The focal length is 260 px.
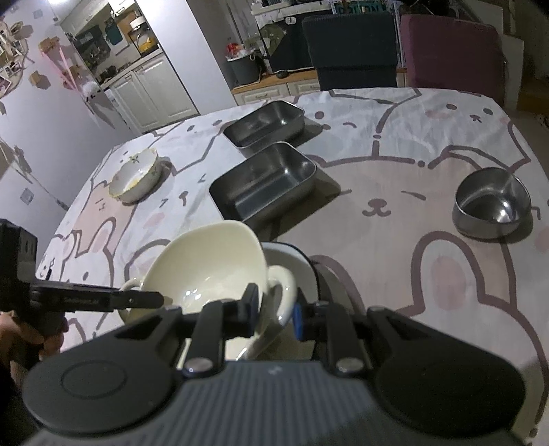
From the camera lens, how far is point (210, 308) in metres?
0.09

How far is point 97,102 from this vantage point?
927 mm

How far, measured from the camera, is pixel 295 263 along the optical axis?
241mm

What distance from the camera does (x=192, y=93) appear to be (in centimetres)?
204.5

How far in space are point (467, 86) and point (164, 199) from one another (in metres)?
2.00

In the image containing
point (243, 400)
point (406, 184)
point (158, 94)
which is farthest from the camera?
point (158, 94)

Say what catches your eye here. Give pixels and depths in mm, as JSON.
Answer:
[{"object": "cream bowl", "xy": [206, 271], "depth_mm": 239}, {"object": "round steel bowl", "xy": [492, 202], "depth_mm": 233}, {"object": "plate", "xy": [292, 261], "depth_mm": 243}]

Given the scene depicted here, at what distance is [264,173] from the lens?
0.38 m

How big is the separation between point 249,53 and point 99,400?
2.29 metres

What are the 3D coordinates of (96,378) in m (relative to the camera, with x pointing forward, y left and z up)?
(0.042, 0.042, -0.034)

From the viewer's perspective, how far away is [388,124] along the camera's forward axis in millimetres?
381

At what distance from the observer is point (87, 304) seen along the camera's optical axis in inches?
6.69

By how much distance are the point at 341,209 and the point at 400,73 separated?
5.935 feet

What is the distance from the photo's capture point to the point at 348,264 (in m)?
0.27

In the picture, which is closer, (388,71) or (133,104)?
(388,71)

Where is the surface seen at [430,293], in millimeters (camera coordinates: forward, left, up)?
(220, -157, -61)

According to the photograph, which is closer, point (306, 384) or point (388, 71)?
point (306, 384)

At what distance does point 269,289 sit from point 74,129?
4.192 feet
